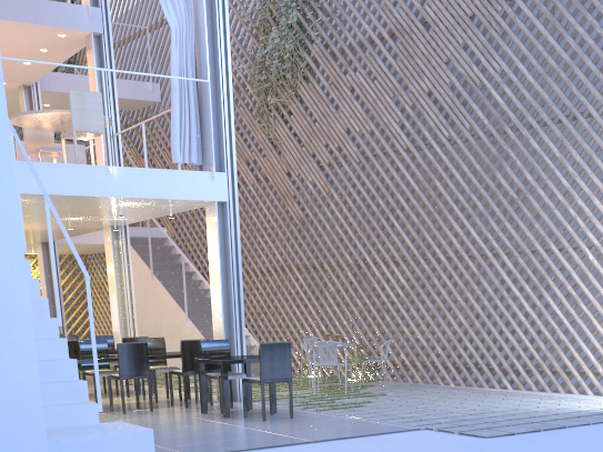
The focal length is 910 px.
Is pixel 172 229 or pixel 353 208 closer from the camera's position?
pixel 353 208

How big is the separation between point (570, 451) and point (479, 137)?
11.7ft

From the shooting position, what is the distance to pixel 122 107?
10493 mm

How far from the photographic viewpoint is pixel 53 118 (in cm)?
622

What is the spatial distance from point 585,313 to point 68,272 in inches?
309

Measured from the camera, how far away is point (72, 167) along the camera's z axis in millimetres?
5702

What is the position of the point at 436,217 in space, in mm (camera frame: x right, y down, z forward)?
(981, -52, 7121)

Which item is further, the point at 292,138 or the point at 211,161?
the point at 292,138

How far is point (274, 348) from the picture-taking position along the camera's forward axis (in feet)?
16.6

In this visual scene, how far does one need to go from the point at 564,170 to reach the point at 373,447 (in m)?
4.27

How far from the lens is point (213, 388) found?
282 inches

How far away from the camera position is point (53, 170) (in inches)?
222

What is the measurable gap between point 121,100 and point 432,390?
16.6 ft

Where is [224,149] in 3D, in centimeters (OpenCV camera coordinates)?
(-47, -42, 621)

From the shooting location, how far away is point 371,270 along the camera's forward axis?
9848 millimetres

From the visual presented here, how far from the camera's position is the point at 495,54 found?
6786 millimetres

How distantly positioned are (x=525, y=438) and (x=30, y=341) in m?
2.19

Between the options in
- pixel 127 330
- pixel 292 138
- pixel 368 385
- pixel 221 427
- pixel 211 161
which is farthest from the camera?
pixel 292 138

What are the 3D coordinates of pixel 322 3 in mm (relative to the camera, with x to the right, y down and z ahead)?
(174, -1575, 8224)

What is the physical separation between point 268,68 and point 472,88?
227 centimetres

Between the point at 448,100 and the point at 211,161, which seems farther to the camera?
the point at 448,100

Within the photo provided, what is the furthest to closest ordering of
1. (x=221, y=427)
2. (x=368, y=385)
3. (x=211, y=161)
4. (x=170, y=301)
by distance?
1. (x=170, y=301)
2. (x=368, y=385)
3. (x=211, y=161)
4. (x=221, y=427)

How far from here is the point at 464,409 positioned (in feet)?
17.3
